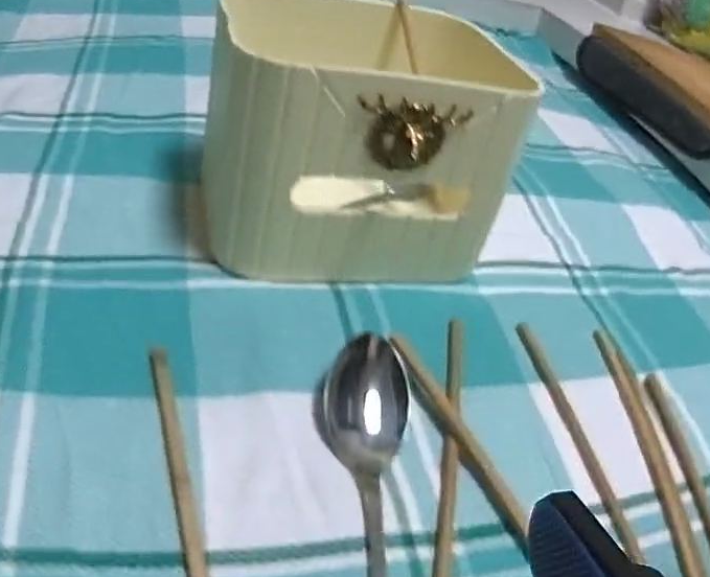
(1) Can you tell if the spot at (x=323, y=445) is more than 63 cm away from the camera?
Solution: no
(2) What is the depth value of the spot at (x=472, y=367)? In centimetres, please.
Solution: 32.4 cm
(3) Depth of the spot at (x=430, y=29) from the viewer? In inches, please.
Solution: 15.2 in
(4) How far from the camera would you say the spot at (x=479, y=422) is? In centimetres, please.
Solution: 29.8 cm
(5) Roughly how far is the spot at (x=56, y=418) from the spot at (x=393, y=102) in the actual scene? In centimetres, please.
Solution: 20.0 cm
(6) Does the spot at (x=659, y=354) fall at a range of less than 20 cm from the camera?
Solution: no
